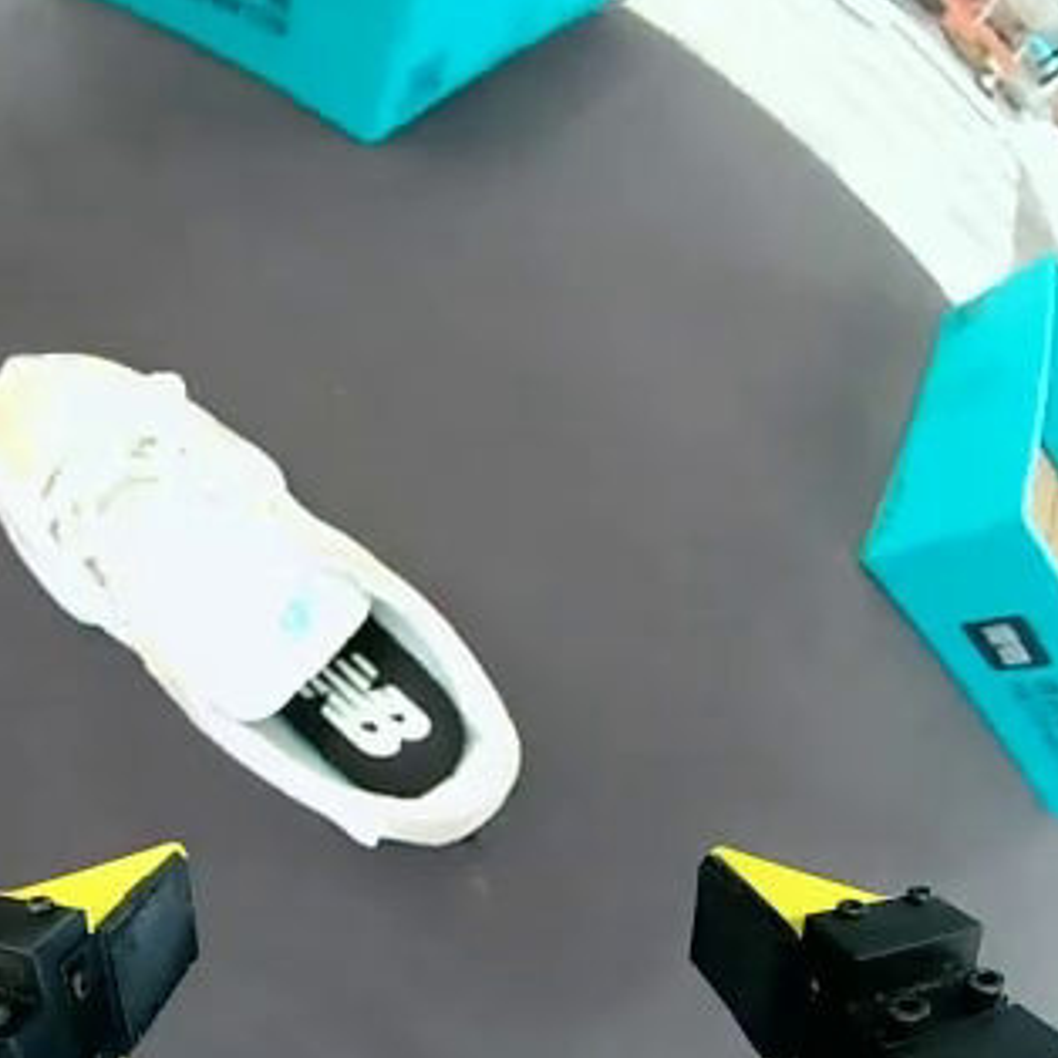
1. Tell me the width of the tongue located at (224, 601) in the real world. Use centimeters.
Somewhere near 6.1 centimeters.
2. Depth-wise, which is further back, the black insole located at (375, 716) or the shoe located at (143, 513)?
The black insole, it's more distant.
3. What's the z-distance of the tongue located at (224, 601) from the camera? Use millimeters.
Close to 230 millimeters.
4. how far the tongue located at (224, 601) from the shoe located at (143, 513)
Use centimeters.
Approximately 4.8 centimeters.
